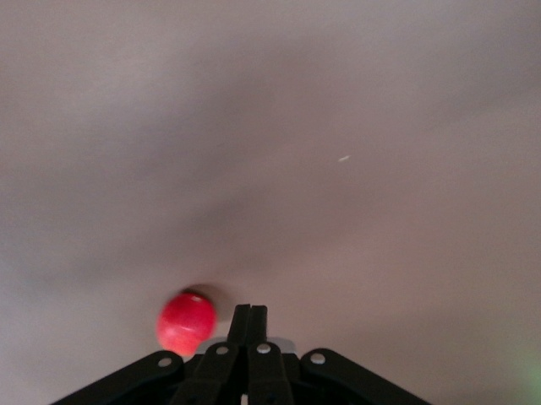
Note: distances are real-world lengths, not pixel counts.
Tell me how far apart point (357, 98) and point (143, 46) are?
0.20 metres

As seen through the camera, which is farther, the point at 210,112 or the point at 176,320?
the point at 176,320

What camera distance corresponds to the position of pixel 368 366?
0.49m

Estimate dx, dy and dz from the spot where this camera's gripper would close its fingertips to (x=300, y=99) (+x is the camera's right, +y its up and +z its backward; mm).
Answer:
(37, 158, -144)

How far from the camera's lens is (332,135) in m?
0.32

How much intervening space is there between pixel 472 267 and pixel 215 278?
315 mm

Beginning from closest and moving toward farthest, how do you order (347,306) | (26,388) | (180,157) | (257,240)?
1. (180,157)
2. (257,240)
3. (347,306)
4. (26,388)

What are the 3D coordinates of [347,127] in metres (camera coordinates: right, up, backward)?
(0.072, 0.074, -0.316)

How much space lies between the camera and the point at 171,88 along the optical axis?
0.31 metres

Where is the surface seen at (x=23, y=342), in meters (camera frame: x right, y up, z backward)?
(-0.420, -0.234, -0.547)

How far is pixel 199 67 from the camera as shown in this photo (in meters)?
0.30

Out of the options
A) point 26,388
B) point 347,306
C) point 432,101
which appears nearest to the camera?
point 432,101

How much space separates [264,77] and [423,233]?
242mm

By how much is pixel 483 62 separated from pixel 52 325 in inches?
26.09

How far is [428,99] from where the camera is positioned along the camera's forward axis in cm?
29.6

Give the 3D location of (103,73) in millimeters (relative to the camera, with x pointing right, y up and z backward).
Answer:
(-163, 126, -313)

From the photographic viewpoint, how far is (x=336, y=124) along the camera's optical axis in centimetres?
31.6

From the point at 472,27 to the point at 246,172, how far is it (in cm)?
23.8

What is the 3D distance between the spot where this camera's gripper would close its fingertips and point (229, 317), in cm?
32.5

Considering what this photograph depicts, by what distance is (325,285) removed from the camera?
422mm

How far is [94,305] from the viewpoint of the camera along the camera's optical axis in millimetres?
485

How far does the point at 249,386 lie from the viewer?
92 mm

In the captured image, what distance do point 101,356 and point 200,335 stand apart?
26.4 cm

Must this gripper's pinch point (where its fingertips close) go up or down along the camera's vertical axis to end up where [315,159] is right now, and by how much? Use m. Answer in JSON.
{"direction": "up", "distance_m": 0.106}

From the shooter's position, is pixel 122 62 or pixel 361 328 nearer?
pixel 122 62

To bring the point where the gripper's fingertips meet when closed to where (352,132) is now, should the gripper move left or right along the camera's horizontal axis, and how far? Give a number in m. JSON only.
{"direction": "right", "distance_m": 0.088}

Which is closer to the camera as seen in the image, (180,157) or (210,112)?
(210,112)
